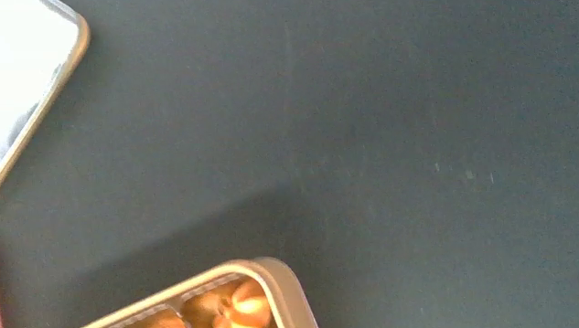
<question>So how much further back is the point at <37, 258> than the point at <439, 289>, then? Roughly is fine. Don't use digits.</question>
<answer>two inches</answer>
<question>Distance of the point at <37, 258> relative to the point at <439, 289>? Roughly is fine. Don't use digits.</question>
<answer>ten inches</answer>
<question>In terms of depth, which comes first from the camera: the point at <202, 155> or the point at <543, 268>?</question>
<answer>the point at <543, 268></answer>
